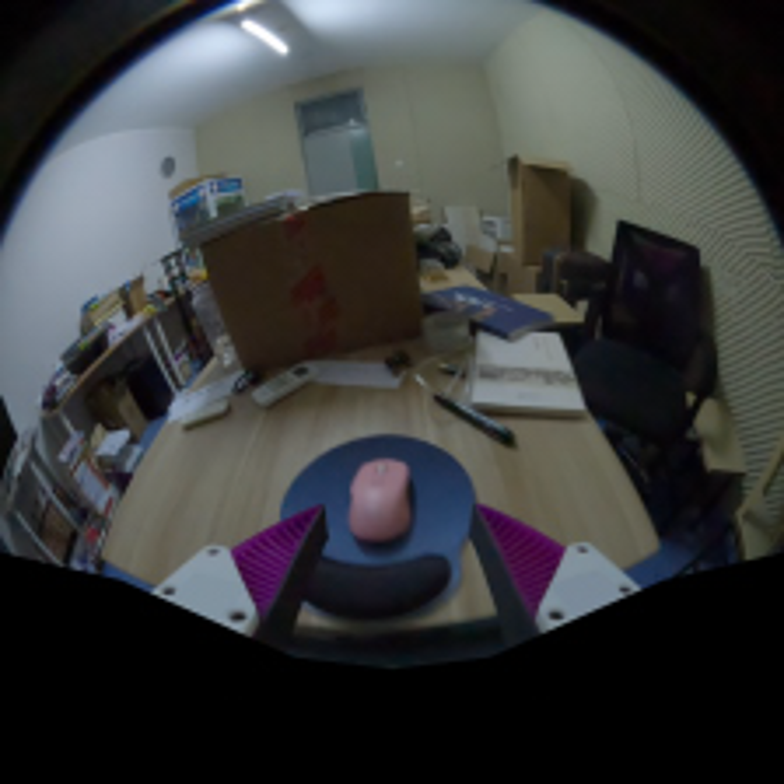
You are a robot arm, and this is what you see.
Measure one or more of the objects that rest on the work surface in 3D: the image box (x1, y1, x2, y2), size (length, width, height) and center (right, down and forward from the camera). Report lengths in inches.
black pen: [434, 392, 514, 448], [5.5, 0.7, 0.6], [4.4, 1.5, 16.4] in

